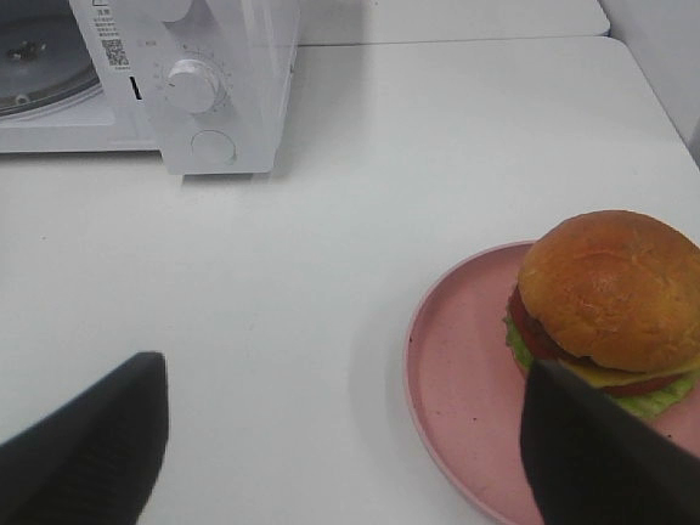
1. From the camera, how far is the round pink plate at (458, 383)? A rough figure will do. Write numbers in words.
thirty-nine centimetres
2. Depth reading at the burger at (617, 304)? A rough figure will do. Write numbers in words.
thirty-two centimetres
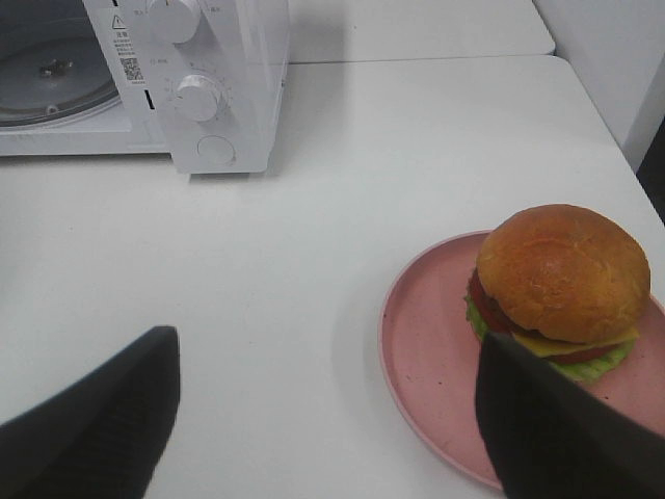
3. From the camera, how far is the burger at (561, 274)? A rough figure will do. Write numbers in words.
thirty-two centimetres
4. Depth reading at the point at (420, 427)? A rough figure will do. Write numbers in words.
thirty-four centimetres
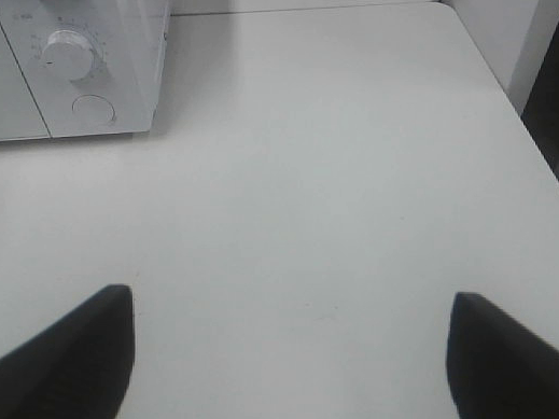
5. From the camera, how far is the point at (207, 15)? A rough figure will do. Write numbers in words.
sixty-seven centimetres
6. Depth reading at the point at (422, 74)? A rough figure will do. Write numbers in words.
fifty-eight centimetres
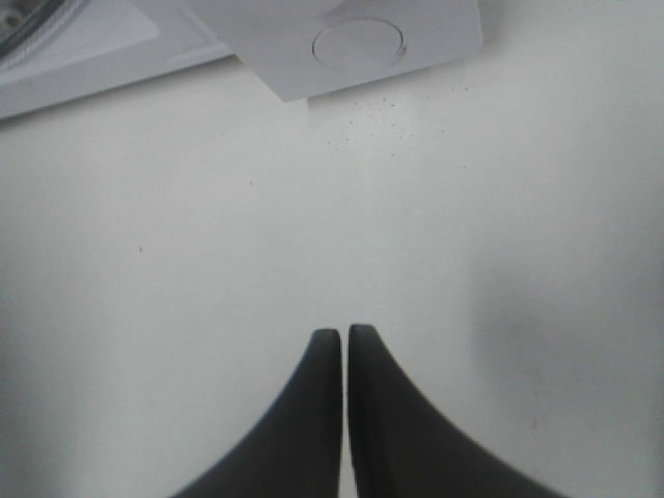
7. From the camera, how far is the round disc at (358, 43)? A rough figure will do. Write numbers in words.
eighteen centimetres
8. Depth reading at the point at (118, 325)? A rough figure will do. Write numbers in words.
twenty-six centimetres
